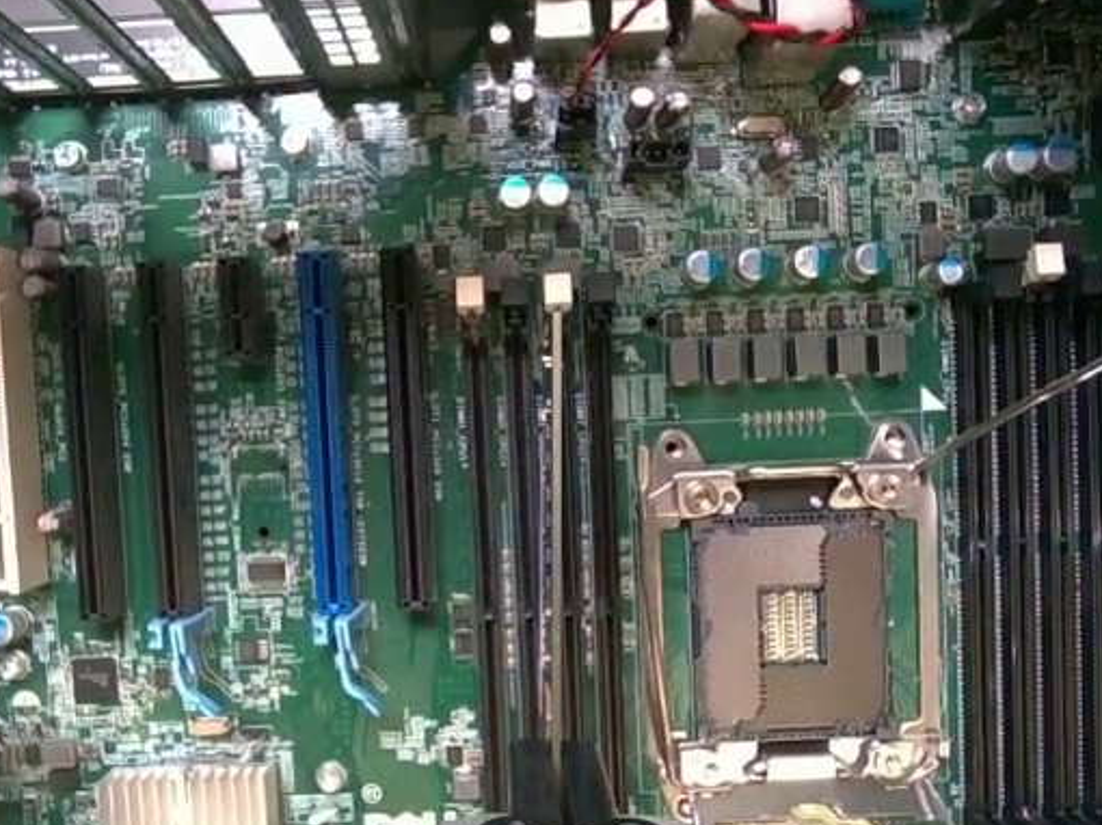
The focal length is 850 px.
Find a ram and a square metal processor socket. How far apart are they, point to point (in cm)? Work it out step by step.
Ram: at (549, 549), depth: about 21.8 cm
Square metal processor socket: at (794, 614), depth: about 21.9 cm
Offset in the image plane: about 6.5 cm
Depth offset = 21.9 - 21.8 = 0.1 cm
Total distance = sqrt(offset in the image plane^2 + depth offset^2) = sqrt(6.5^2 + 0.1^2) = 6.5 cm
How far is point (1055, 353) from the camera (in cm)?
21.0
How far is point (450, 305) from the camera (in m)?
0.219
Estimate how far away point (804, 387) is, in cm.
21.7
